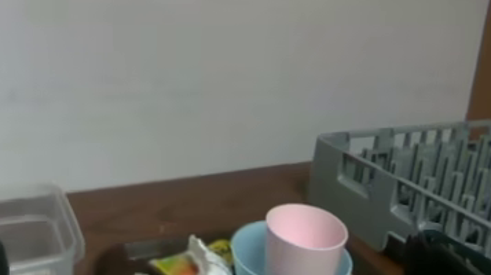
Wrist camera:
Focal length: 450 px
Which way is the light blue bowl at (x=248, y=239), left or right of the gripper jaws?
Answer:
right
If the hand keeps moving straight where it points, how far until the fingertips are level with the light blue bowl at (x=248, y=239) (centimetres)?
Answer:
29.3
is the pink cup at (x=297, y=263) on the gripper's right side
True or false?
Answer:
true
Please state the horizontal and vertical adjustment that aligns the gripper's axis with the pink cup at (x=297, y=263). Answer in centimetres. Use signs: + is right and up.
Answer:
[8.2, -23.0]
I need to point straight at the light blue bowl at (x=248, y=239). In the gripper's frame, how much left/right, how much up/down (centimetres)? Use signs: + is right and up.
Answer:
[4.8, -27.6]
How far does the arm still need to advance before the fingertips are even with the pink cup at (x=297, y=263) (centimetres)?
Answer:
21.6
